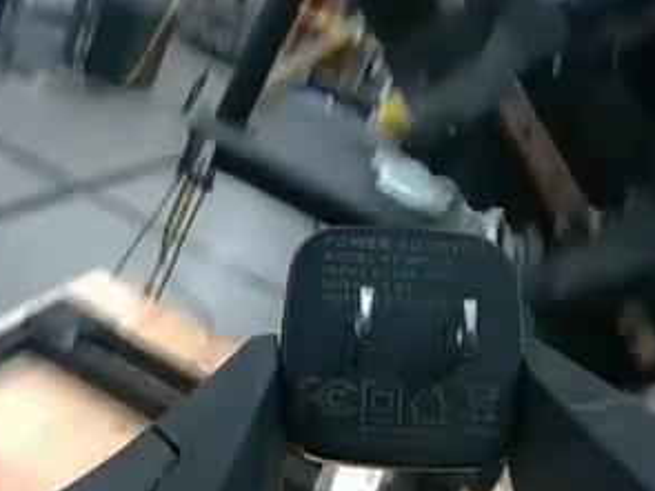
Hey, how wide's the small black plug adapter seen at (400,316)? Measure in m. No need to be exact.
Roughly 0.03 m.
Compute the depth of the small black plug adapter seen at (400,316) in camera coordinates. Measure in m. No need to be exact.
The camera is 0.10 m from the small black plug adapter seen at (400,316).
